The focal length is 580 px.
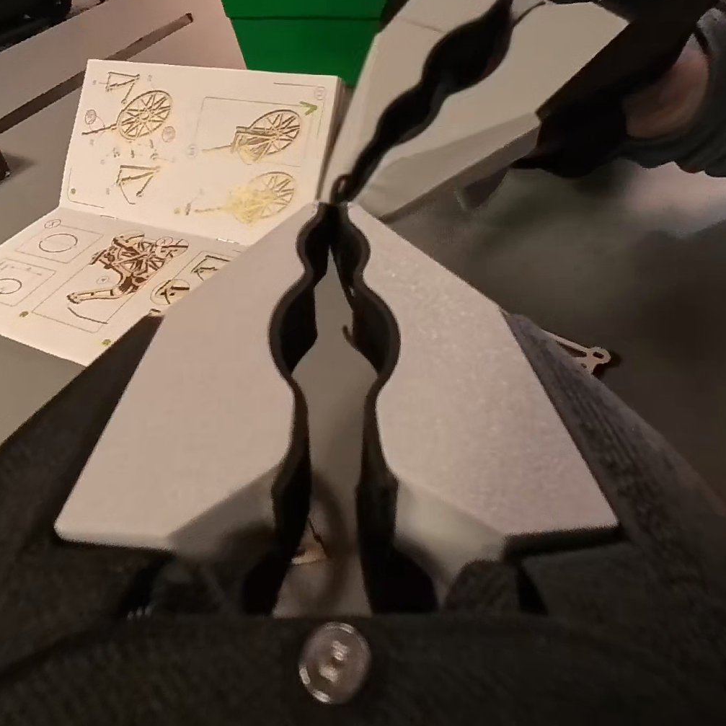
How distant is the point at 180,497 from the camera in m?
0.071

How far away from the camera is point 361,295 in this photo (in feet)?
0.343

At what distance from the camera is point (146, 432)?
0.254 feet

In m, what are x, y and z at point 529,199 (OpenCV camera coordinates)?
(0.082, -0.084, 0.281)

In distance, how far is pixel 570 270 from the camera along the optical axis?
0.806ft

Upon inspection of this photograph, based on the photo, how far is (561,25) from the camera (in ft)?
0.518

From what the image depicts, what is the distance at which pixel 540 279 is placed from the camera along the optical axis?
245 millimetres

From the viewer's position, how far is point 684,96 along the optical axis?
0.715ft

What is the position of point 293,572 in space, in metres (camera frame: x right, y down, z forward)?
(-0.021, 0.057, 0.178)

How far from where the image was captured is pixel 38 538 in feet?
0.218

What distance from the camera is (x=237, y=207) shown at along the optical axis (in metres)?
0.280
